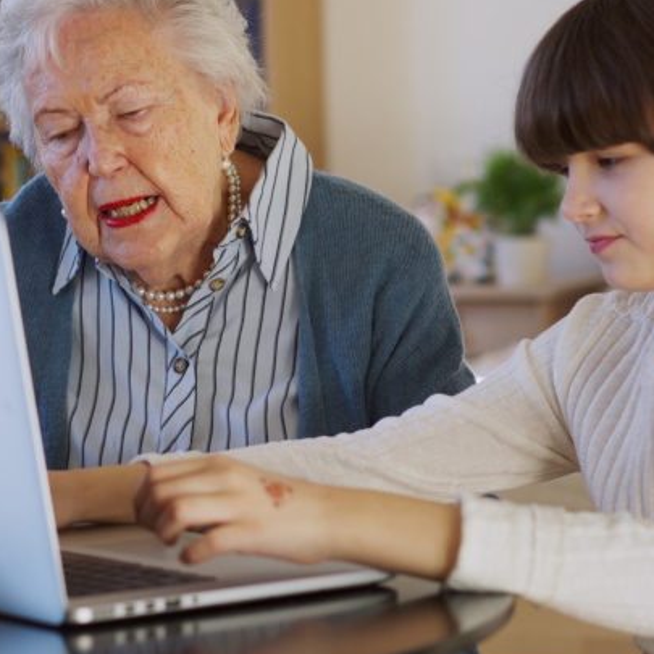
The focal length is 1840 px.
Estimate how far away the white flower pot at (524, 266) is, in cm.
412.5
